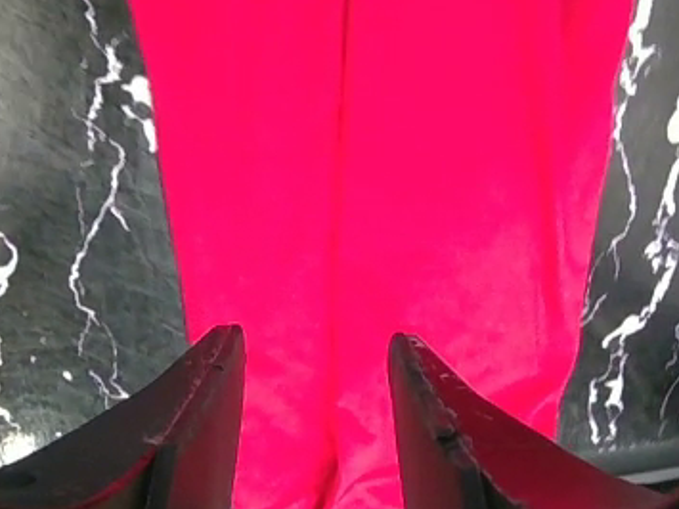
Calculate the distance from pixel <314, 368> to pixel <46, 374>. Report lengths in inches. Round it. I'd say 4 inches.
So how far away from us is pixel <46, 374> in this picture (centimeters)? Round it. I'd estimate 29 centimeters.
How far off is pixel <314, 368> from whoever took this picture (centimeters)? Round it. Somewhere near 31 centimeters.
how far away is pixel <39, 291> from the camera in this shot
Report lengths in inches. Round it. The depth is 11 inches.
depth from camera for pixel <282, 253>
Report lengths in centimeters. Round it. It's about 29 centimeters away.
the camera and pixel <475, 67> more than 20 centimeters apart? Yes.
